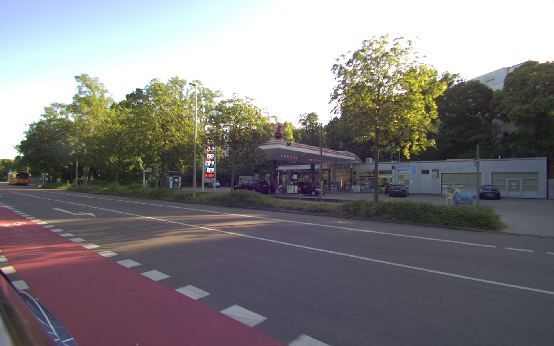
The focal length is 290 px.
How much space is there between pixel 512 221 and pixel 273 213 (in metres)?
9.81

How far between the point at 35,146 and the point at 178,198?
44.5 metres

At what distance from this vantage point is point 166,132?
26.1 metres

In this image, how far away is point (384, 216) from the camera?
11.9m

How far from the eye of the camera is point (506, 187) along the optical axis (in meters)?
31.1

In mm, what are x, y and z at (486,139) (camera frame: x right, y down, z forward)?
(33957, -5096, 45662)

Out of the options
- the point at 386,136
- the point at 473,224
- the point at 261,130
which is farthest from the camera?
the point at 261,130

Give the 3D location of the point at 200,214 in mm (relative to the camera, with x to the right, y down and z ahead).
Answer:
(-3251, 1861, 12985)

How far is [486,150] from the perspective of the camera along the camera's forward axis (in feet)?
153

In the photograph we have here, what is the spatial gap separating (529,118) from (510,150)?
7.73 meters

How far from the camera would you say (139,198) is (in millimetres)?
25984

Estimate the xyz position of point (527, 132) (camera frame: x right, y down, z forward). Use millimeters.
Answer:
(38075, -5705, 42996)

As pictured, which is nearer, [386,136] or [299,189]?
[386,136]

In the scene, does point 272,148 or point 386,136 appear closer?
point 386,136

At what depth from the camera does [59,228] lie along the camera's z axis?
29.1 feet

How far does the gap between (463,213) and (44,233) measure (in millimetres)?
13401

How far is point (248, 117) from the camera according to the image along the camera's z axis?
18.4 meters

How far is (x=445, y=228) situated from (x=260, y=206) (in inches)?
366

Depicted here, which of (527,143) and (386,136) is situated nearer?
(386,136)

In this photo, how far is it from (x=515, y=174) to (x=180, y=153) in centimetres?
3449

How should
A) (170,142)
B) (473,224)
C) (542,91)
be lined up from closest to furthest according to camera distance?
(473,224) < (170,142) < (542,91)

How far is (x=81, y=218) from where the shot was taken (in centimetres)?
1108

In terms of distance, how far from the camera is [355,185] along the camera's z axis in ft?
140
